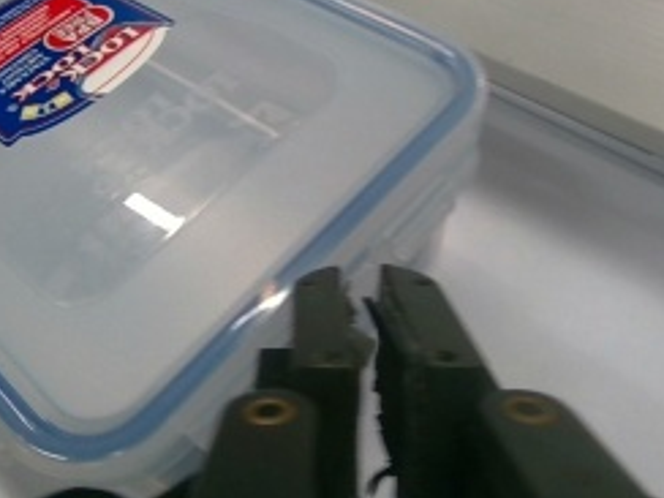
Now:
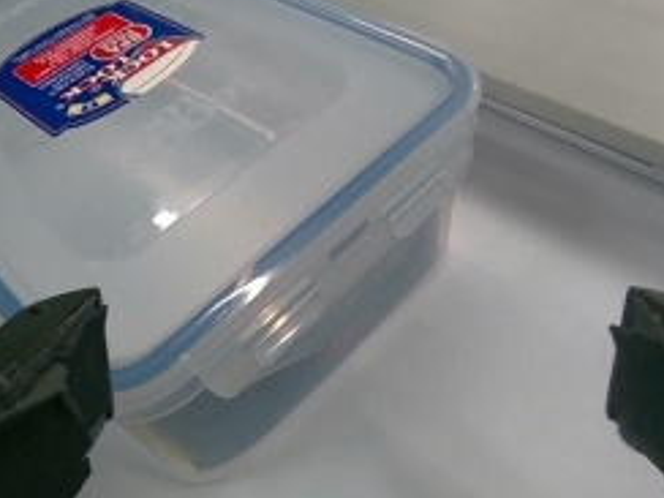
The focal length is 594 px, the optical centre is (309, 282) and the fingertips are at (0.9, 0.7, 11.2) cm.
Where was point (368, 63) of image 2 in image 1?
[362, 57]
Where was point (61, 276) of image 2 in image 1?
[25, 316]
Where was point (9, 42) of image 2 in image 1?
out of view
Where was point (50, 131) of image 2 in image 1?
[2, 140]
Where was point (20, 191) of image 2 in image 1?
out of view
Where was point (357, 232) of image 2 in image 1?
[360, 259]
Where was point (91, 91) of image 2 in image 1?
[47, 89]
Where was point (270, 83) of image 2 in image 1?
[253, 79]
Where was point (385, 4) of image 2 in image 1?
out of view
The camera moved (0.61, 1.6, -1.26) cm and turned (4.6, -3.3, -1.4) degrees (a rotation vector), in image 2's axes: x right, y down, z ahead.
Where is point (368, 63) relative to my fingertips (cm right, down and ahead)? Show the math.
Match in image 1: (362, 57)
Lens distortion: small
Corrected for the turn = (362, 57) rotated by (-4.6, 3.3, 1.4) degrees = (400, 110)
Parallax in y = 110 − 63 = 47 px
Pixels from centre = 110 − 282 = -172 px
Depth = (focal length × move down − pixels from centre × move ahead) / parallax = (594 × 1.6 − (-172) × (-1.26)) / 47 = (950.4 − 216.72) / 47 = 733.68 / 47 = 15.6 cm
Right of the camera = (x − centre x) × depth / focal length = (368 − 309) × 15.6 / 594 = 1.5 cm
Down from the camera = (y − centre y) × depth / focal length = (63 − 282) × 15.6 / 594 = -5.8 cm
Offset = (right, down, depth) − fingertips = (1.5, -5.8, 15.6) − (0.9, 0.7, 11.2) = (0.6, -6.5, 4.4) cm
Between the fingers? no
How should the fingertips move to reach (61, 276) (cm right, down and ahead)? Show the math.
Match in image 1: (25, 316)
Lens distortion: small
Corrected for the turn = (25, 316) rotated by (-4.6, 3.3, 1.4) degrees = (63, 356)
Parallax in y = 356 − 276 = 80 px
Pixels from centre = 356 − 282 = 74 px
Depth = (focal length × move down − pixels from centre × move ahead) / parallax = (594 × 1.6 − 74 × (-1.26)) / 80 = (950.4 − (-93.24)) / 80 = 1043.64 / 80 = 13.0 cm
Right of the camera = (x − centre x) × depth / focal length = (61 − 309) × 13.0 / 594 = -5.4 cm
Down from the camera = (y − centre y) × depth / focal length = (276 − 282) × 13.0 / 594 = -0.1 cm
Offset = (right, down, depth) − fingertips = (-5.4, -0.1, 13.0) − (0.9, 0.7, 11.2) = (-6.3, -0.8, 1.8) cm
Between the fingers? no
